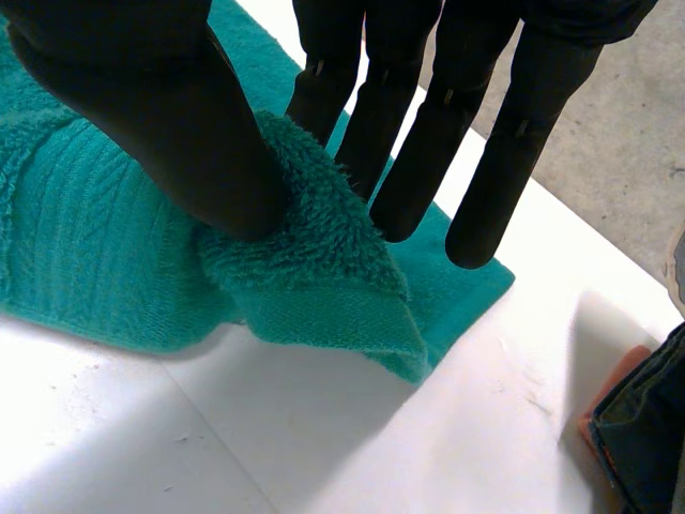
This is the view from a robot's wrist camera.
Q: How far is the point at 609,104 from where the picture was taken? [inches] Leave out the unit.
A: 20
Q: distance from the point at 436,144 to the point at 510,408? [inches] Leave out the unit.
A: 7
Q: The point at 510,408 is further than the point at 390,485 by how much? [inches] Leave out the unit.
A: 2
